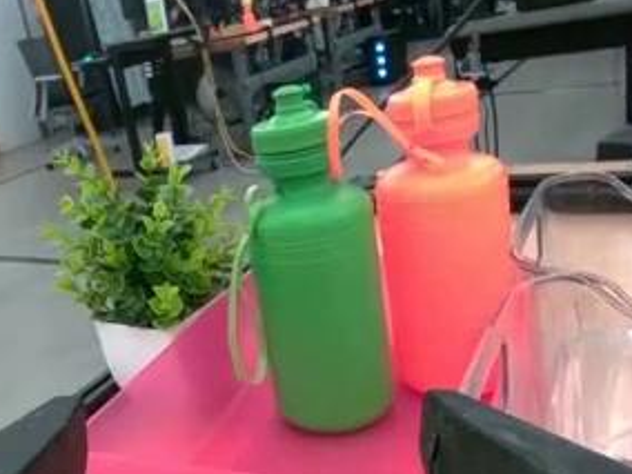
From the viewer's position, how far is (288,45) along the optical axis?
15.714ft

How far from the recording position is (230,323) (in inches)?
16.62

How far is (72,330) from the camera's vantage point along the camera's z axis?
8.201ft

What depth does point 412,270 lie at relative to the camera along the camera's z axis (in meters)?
0.415

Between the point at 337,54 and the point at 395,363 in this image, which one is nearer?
the point at 395,363

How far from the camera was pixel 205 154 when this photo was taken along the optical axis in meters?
4.278

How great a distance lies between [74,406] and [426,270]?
0.332 metres

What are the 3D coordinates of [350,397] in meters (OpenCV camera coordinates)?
(0.019, 0.091, 0.415)

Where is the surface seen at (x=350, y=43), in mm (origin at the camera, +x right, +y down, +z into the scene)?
(208, -1301, 5095)

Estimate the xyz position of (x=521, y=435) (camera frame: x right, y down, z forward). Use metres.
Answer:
(0.024, 0.024, 0.090)

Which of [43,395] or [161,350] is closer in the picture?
[161,350]

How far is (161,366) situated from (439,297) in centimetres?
16.1

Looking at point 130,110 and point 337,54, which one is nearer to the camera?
point 130,110

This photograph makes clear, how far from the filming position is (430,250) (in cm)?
41.0

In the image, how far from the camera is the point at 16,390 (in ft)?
6.981

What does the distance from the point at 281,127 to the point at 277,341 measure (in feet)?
0.390

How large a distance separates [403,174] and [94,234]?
188 millimetres

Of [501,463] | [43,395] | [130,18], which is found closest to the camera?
[501,463]

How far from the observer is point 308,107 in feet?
1.256

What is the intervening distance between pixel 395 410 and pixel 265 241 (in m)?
0.138

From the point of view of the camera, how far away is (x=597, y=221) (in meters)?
0.698

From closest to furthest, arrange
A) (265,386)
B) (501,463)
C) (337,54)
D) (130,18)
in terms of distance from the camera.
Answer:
(501,463) < (265,386) < (130,18) < (337,54)

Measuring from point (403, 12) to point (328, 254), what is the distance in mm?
5046
